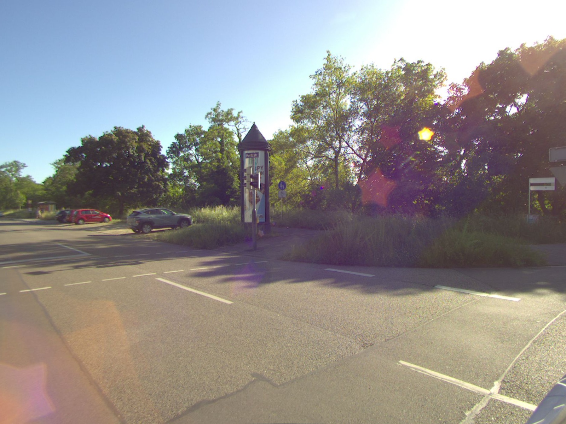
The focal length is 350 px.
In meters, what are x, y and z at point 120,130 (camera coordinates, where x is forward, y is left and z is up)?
(45.82, 21.10, 10.15)

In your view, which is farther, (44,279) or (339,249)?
(339,249)

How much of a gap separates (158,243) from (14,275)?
7864mm

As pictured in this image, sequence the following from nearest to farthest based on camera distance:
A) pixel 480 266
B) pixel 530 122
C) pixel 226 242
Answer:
1. pixel 480 266
2. pixel 226 242
3. pixel 530 122

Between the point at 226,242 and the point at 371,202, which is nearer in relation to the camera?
the point at 226,242

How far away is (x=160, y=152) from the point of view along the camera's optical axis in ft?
156

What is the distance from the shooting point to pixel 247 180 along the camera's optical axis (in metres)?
13.4

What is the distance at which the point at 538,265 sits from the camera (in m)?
9.47

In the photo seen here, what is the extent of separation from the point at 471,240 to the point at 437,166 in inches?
522

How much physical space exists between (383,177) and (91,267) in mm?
20446

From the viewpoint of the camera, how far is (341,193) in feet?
84.0

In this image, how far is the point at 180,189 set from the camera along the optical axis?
185ft

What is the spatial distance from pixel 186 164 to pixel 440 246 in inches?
1717

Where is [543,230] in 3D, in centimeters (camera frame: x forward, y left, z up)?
(1632, -1220, -85)

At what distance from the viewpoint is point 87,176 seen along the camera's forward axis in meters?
43.2

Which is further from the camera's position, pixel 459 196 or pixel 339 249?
pixel 459 196

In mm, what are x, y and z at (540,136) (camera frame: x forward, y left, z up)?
(20220, -14975, 4202)

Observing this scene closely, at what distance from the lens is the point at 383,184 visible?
24.0 m

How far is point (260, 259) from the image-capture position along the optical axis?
10832 millimetres

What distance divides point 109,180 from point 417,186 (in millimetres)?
37320

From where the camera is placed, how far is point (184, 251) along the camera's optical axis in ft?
41.5

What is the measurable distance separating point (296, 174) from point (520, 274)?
65.3 feet

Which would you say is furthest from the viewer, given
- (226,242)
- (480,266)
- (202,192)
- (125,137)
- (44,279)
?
(125,137)
